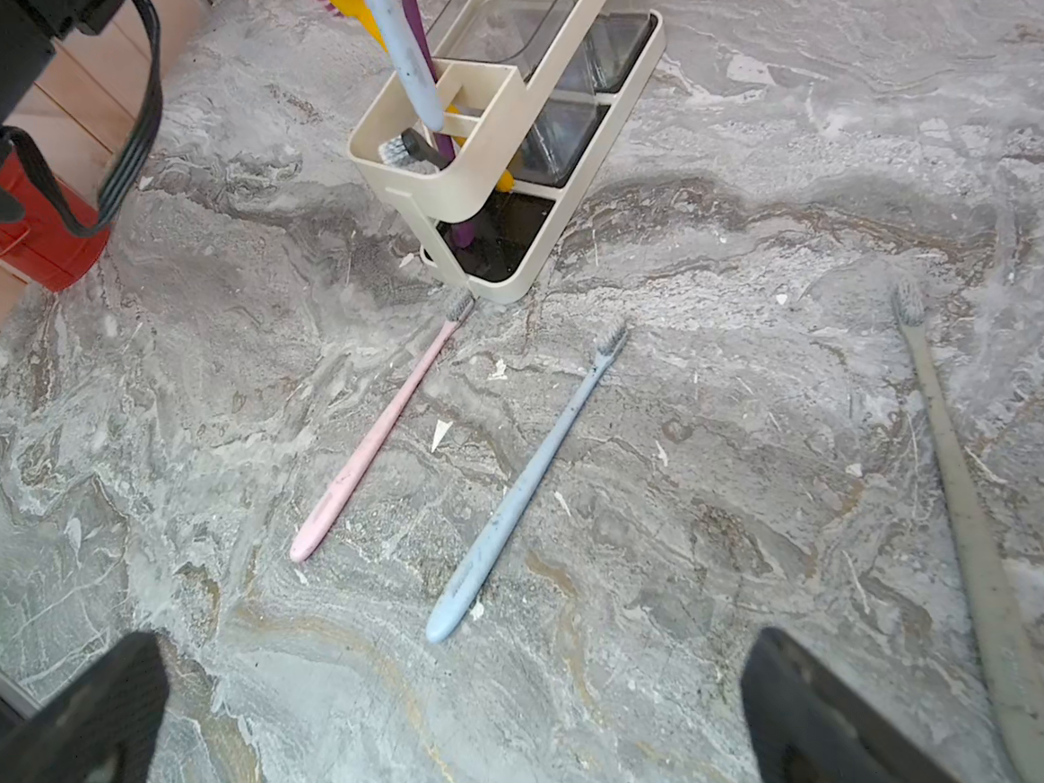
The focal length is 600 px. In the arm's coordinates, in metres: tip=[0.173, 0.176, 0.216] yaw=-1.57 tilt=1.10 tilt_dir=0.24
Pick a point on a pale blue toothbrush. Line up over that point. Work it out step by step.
Pale blue toothbrush: pixel (515, 503)
Going straight down, the gripper lands at: (667, 722)
Gap right in the image: about -0.061 m
Gap up in the image: about 0.091 m
Image right, in the arm's axes = (cos(yaw), sin(yaw)) = (cos(-1.57), sin(-1.57)) = (0.001, -1.000)
Image up, in the arm's axes = (-sin(yaw), cos(yaw)) = (1.000, 0.001)
Move = gap right * image right + gap up * image up = -0.061 * (0.001, -1.000) + 0.091 * (1.000, 0.001) = (0.091, 0.061) m
Target = tip + move = (0.173, 0.176) + (0.091, 0.061) = (0.264, 0.237) m
Length of the move = sqrt(0.091^2 + 0.061^2) = 0.110 m
Lined up to begin with (within 0.02 m)? 0.110 >= 0.02, so no
